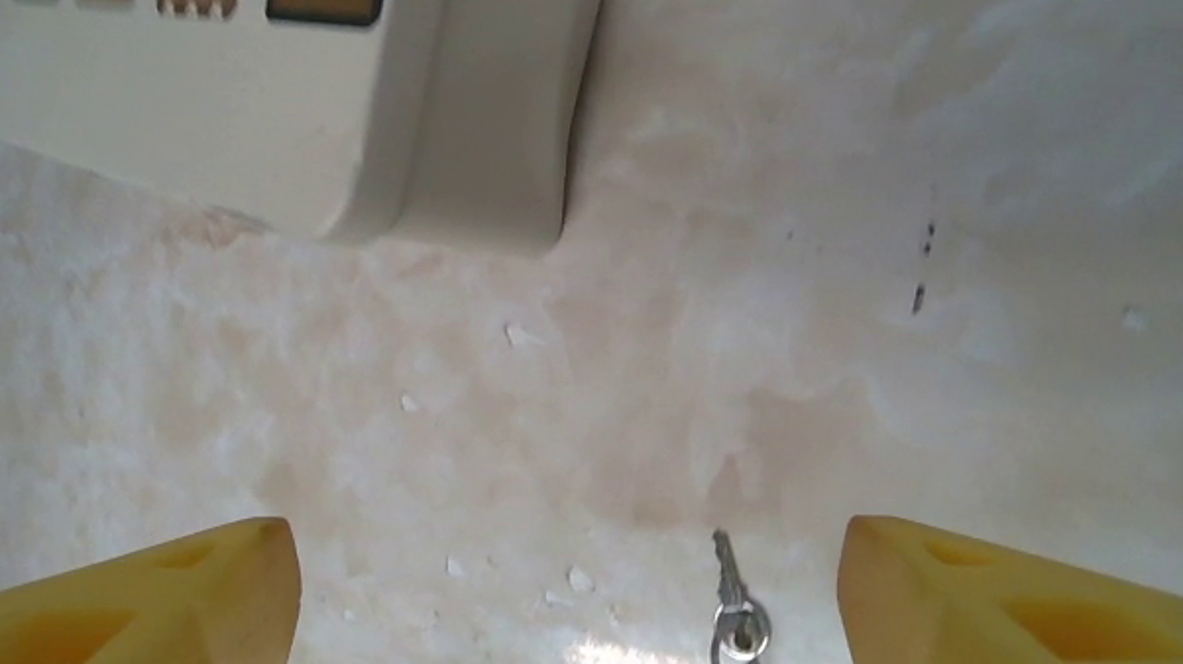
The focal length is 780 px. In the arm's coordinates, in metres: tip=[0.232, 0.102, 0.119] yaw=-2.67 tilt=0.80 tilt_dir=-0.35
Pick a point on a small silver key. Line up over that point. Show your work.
Small silver key: at (732, 608)
Spot straight below the gripper: (832, 450)
Offset right in the picture ≈ -0.026 m
Offset up in the picture ≈ -0.042 m
Picture right, in the arm's axes = (cos(yaw), sin(yaw)) = (cos(-2.67), sin(-2.67)) = (-0.891, -0.454)
Picture up, in the arm's axes = (-sin(yaw), cos(yaw)) = (0.454, -0.891)
Move = offset right * picture right + offset up * picture up = -0.026 * (-0.891, -0.454) + (-0.042) * (0.454, -0.891) = (0.004, 0.049) m
Target = tip + move = (0.232, 0.102) + (0.004, 0.049) = (0.236, 0.151) m
Distance to move = sqrt(0.004^2 + 0.049^2) = 0.049 m
Lined up to begin with (within 0.02 m)? 0.049 >= 0.02, so no
